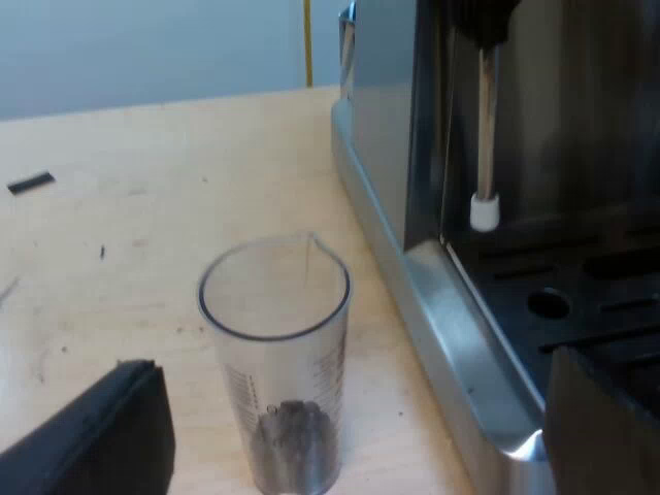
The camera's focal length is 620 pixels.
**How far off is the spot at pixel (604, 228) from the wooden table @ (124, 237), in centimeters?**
About 29.7 cm, straight-line.

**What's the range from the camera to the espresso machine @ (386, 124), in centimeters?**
Approximately 32.3 cm.

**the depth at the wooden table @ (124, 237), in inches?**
Approximately 16.5 in.

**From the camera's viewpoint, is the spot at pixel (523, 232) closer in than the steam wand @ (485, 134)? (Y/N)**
N

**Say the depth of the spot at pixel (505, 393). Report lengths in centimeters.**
25.0 cm from the camera.

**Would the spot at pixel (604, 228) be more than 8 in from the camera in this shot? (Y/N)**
Y

